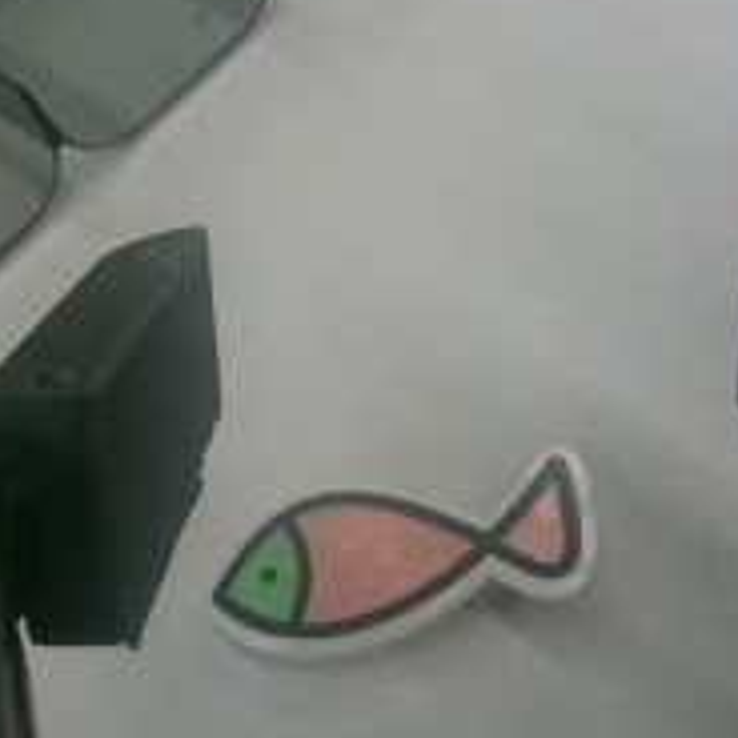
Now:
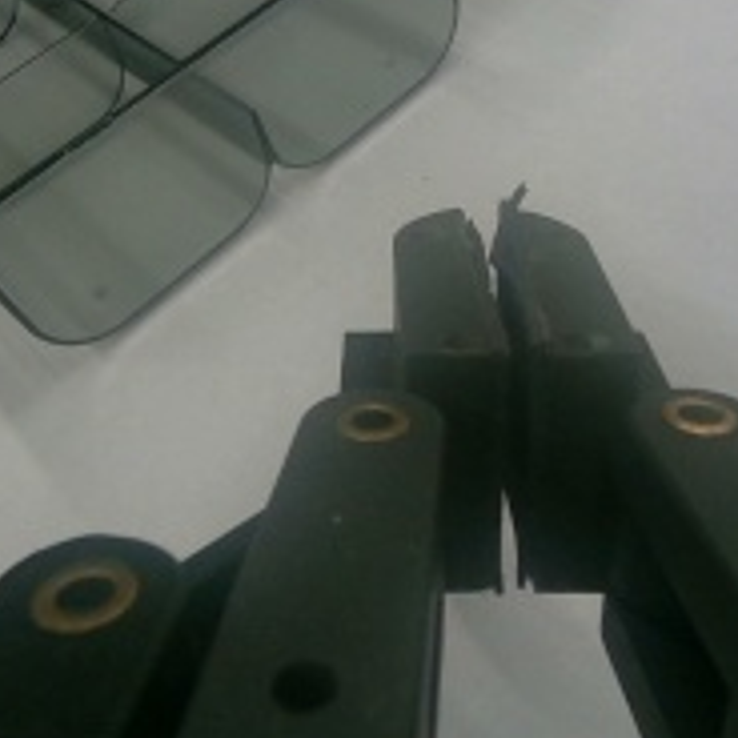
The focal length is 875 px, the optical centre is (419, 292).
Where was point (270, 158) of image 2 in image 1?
[56, 139]
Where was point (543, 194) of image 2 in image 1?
[379, 164]
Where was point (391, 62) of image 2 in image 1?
[196, 17]
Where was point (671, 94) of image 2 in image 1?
[516, 38]
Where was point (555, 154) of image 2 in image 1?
[389, 114]
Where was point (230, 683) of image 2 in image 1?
on the gripper
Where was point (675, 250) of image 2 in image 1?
[522, 219]
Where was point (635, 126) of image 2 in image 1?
[477, 77]
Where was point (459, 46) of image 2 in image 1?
out of view
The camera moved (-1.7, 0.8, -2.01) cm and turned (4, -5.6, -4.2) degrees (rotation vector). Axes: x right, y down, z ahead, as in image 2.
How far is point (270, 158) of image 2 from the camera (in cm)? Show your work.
In image 1: (56, 139)
Lens distortion: small
Corrected for the turn = (56, 139) rotated by (-4, 5.6, 4.2) degrees = (165, 183)
Shift in x = 165 − 270 = -105 px
Pixels from centre = 165 − 419 = -254 px
Depth = (focal length × move right − pixels from centre × move ahead) ÷ shift = (875 × (-1.7) − (-254) × (-2.01)) ÷ (-105) = (-1487.5 − 510.54) ÷ (-105) = -1998.04 ÷ (-105) = 19.0 cm
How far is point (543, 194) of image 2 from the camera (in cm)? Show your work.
In image 1: (379, 164)
Lens distortion: small
Corrected for the turn = (379, 164) rotated by (-4, 5.6, 4.2) degrees = (472, 226)
Shift in x = 472 − 543 = -71 px
Pixels from centre = 472 − 419 = 53 px
Depth = (focal length × move right − pixels from centre × move ahead) ÷ shift = (875 × (-1.7) − 53 × (-2.01)) ÷ (-71) = (-1487.5 − (-106.53)) ÷ (-71) = -1380.97 ÷ (-71) = 19.5 cm
